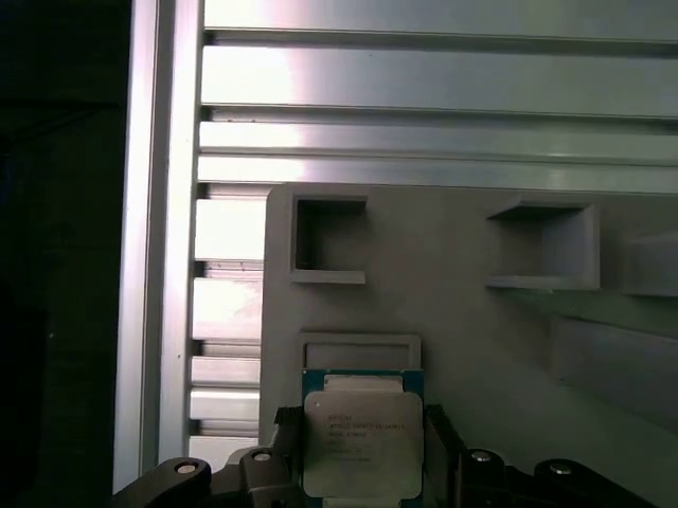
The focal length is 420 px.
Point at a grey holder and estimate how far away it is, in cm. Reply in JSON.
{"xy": [549, 251], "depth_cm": 19.7}
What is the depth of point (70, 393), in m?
1.043
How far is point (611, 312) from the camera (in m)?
0.205
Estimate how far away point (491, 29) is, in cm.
21.6
